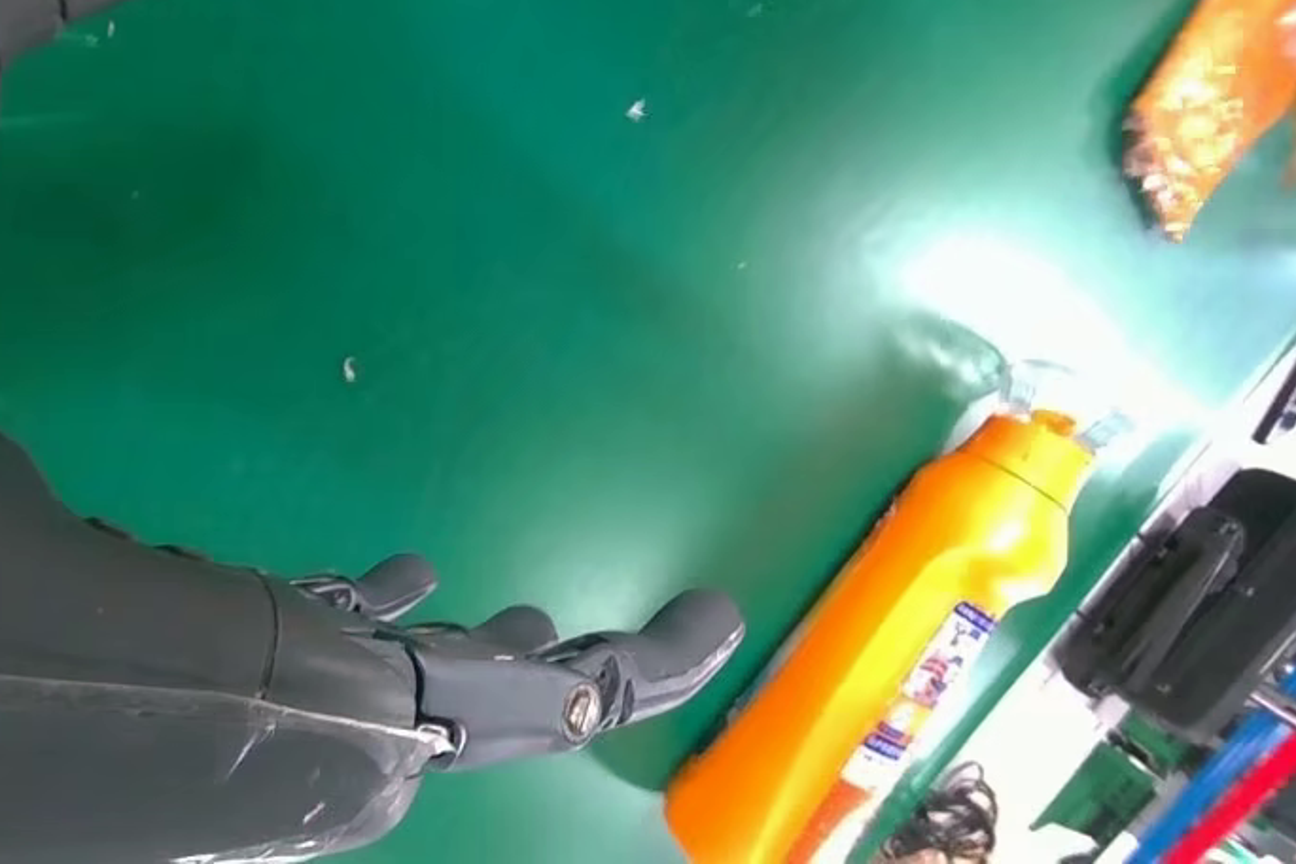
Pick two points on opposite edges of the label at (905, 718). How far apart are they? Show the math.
Physical size ≈ 9.7 cm
Edge pixels: (859, 787), (979, 610)
Size in pixels = √((979 − 859)² + (787 − 610)²) = 214 px
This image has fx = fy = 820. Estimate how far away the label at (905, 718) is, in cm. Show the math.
Distance = focal length × physical size ÷ size in pixels = 820 × 9.7 ÷ 214 = 37.2 cm
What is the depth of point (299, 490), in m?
0.223
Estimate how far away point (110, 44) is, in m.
0.154
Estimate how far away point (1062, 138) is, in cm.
34.0
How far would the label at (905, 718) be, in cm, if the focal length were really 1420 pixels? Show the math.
Distance = focal length × physical size ÷ size in pixels = 1420 × 9.7 ÷ 214 = 64.4 cm
